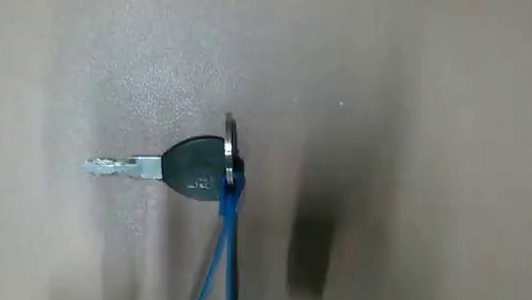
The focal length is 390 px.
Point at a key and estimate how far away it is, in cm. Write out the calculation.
Location: (192, 166)
Opposite edges: (81, 168), (225, 168)
Size in the image = 225 - 81 = 144 px
Physical size ≈ 6.0 cm
Distance = focal length · physical size / size in the image = 390 · 6.0 / 144 = 16.2 cm
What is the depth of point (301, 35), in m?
0.158
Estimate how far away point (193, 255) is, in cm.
17.0
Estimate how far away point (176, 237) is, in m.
0.169
